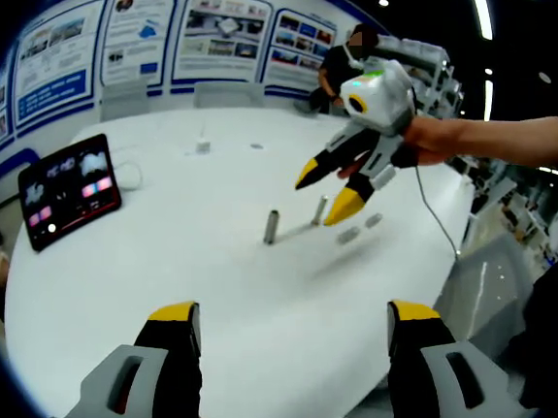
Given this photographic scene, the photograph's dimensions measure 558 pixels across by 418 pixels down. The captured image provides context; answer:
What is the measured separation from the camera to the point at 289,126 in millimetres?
865

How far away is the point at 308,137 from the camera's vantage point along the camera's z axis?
2.586 ft

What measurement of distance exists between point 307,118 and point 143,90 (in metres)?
1.45

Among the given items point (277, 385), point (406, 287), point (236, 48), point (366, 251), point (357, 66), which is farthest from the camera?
point (236, 48)

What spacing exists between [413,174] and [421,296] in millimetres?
677

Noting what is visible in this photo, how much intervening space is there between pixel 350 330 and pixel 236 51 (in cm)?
234.7

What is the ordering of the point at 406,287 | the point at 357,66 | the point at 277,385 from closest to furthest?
the point at 277,385, the point at 406,287, the point at 357,66

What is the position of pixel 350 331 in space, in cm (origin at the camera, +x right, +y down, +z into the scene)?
(8.5, 14.8, 20.6)

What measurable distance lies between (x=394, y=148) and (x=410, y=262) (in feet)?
0.79

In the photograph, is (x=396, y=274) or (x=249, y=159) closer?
(x=396, y=274)

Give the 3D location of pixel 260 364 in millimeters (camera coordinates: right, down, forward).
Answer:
(-21, 157, 165)

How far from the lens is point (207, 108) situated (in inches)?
37.63

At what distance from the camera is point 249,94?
1049 mm

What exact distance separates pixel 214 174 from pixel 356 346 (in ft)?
1.34

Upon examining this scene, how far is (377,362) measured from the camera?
0.562 ft

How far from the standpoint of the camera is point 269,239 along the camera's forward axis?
0.973 feet

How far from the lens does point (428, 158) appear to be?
21.5cm

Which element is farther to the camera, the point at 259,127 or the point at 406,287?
the point at 259,127

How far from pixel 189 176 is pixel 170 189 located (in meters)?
0.06

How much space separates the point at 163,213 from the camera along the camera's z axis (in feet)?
1.00

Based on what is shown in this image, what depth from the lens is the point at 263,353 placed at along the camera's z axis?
0.17m

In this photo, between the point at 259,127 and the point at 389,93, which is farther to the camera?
the point at 259,127

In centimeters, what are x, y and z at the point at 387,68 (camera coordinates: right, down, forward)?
(10.7, -14.3, 15.0)
